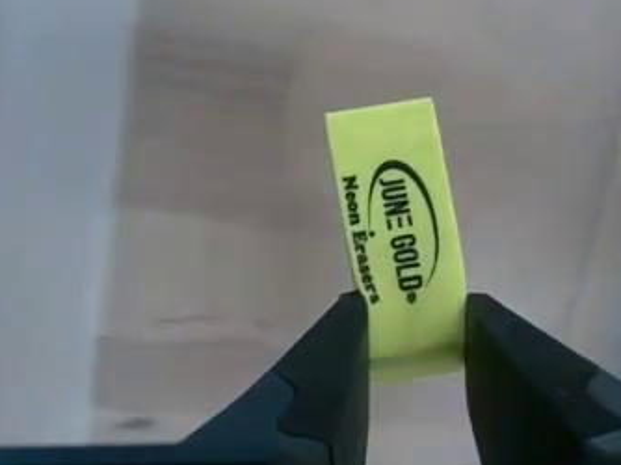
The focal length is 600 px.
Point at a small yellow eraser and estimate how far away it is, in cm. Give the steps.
Position in the image: (383, 138)
Edge pixels: (379, 106), (426, 373)
Size in pixels = √((426 - 379)² + (373 - 106)²) = 271 px
Physical size ≈ 4.6 cm
Depth = focal length × physical size / size in pixels = 600 × 4.6 / 271 = 10.2 cm
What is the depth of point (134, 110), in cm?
11.6
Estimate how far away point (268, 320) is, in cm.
13.2
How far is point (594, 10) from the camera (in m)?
0.13
